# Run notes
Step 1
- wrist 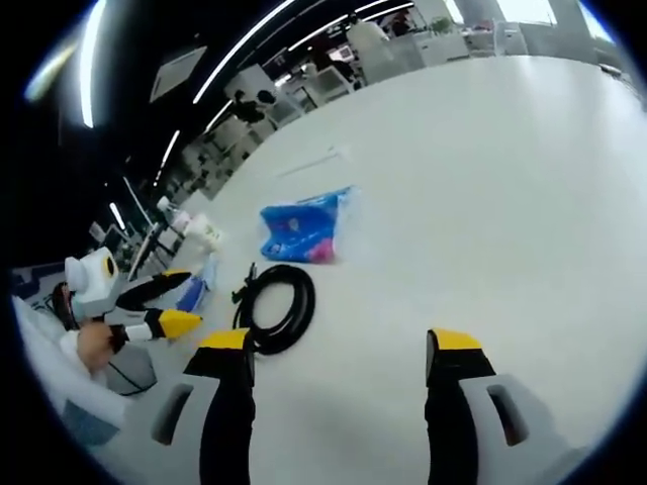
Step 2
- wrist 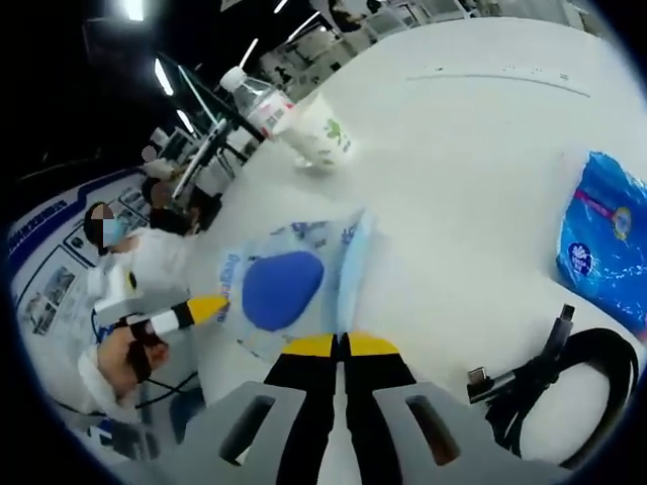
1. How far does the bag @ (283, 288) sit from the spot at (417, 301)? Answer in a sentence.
The distance is about 10.6 cm.
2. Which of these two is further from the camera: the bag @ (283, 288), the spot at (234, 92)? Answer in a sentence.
My answer is the spot at (234, 92).
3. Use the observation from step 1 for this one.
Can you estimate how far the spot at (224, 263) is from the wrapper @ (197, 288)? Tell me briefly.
About 8.0 cm.
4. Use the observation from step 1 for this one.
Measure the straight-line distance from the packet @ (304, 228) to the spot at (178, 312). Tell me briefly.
Roughly 18.7 cm in a straight line.
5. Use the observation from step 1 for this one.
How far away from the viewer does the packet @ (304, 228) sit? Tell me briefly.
26.9 cm or so.
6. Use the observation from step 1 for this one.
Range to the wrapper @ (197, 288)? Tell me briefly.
Approximately 34.5 cm.
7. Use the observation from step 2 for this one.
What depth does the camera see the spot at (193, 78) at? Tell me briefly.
41.5 cm or so.
